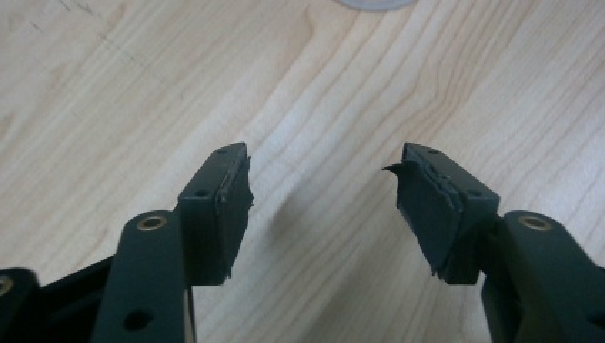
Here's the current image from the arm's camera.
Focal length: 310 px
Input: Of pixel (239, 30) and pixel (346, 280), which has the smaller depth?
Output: pixel (346, 280)
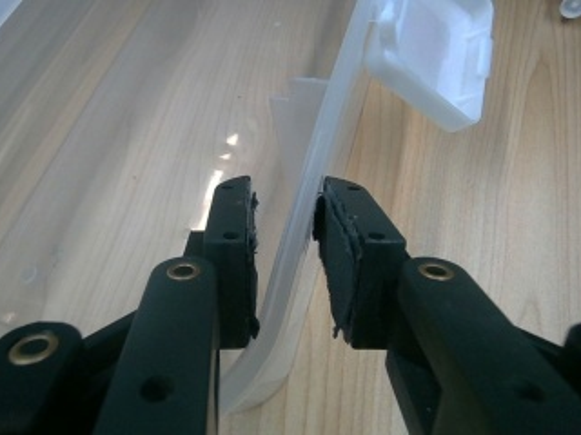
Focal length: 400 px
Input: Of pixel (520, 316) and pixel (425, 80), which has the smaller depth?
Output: pixel (425, 80)
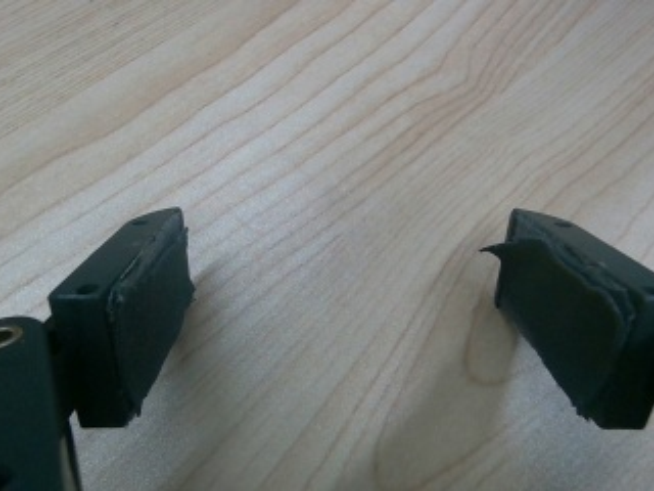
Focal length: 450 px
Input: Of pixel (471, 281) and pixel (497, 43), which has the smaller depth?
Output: pixel (471, 281)
